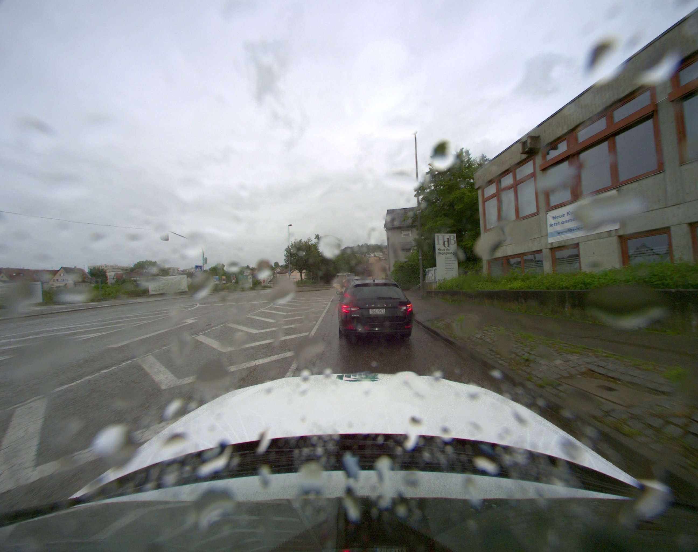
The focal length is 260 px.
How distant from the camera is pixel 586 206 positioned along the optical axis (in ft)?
29.1

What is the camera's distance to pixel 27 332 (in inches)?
316

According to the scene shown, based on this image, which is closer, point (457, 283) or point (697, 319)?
point (697, 319)

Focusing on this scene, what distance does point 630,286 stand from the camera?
5778 mm

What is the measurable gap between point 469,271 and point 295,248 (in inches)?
1402

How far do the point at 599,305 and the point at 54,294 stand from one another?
3782cm

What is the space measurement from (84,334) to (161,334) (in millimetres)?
2536

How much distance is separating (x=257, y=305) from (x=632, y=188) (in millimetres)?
15741

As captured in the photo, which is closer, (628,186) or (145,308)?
(628,186)

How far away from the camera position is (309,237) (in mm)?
48132

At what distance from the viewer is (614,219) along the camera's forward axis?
8024 mm

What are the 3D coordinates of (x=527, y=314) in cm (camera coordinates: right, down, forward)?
(518, 119, 781)

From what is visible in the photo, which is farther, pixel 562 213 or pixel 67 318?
pixel 67 318

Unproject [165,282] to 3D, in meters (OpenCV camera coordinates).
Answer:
(-19.70, 0.80, 27.33)

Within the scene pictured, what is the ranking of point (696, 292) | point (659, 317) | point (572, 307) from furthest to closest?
point (572, 307) → point (659, 317) → point (696, 292)

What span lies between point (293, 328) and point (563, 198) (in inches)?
428

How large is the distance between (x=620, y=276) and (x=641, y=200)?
122 inches

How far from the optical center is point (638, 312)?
5454 mm

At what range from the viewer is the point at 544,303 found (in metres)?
7.69

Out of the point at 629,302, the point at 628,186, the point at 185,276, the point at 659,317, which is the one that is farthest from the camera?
the point at 185,276

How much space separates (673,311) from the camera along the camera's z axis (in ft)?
16.2

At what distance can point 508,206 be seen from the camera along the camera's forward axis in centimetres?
1273

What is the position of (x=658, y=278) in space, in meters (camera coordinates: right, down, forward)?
(6.28, 0.08, 5.39)
